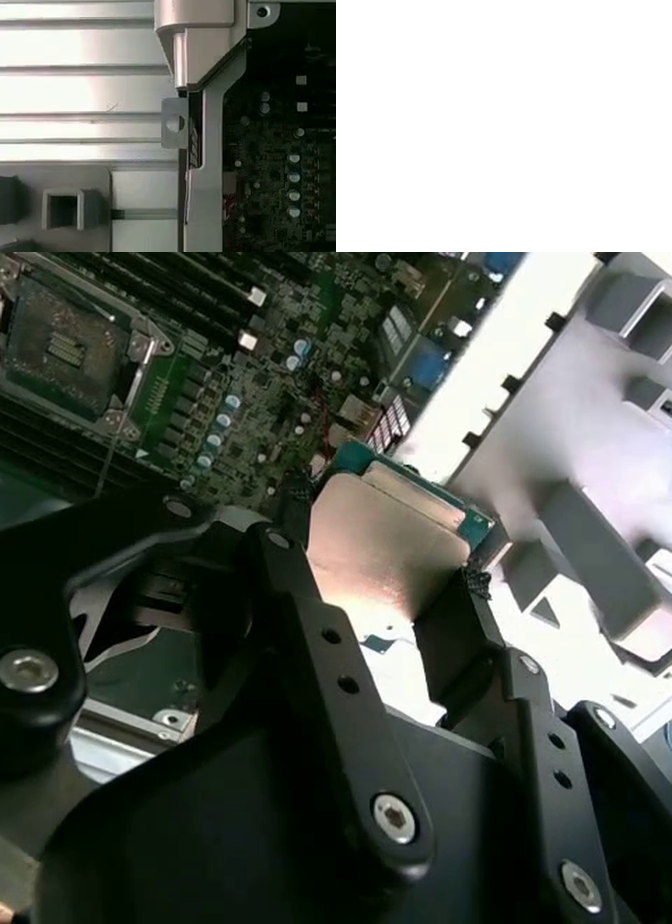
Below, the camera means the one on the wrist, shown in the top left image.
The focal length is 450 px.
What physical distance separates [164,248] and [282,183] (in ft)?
0.358

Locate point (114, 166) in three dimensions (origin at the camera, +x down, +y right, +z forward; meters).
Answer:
(0.034, -0.044, 0.376)

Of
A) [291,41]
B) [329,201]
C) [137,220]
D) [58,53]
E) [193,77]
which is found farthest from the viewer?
[58,53]

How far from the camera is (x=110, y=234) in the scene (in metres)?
0.365

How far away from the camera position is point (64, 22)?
39.6 centimetres

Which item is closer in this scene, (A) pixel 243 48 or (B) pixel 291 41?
(A) pixel 243 48

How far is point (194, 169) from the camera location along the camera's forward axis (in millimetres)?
214

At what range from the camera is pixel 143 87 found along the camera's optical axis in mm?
382

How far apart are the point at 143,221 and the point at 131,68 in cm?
12.7

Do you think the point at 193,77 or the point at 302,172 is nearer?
the point at 193,77

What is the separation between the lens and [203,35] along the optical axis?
0.209 metres

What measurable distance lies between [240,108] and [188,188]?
0.152 m

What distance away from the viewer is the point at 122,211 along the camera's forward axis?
14.56 inches

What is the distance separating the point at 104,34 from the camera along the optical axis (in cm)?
39.1

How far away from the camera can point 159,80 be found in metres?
0.382

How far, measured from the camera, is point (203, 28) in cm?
20.9

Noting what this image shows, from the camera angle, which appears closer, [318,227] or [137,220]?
[318,227]

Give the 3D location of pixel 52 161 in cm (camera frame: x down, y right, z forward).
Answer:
(3.0, -9.5, 38.1)

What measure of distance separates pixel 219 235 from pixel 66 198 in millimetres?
178

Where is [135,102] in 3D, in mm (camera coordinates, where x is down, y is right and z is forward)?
(-19, -26, 381)

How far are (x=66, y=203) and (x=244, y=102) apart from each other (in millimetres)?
158

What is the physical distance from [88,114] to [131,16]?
0.089 meters

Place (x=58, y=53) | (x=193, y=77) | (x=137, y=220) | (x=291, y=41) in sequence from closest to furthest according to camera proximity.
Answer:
1. (x=193, y=77)
2. (x=291, y=41)
3. (x=137, y=220)
4. (x=58, y=53)
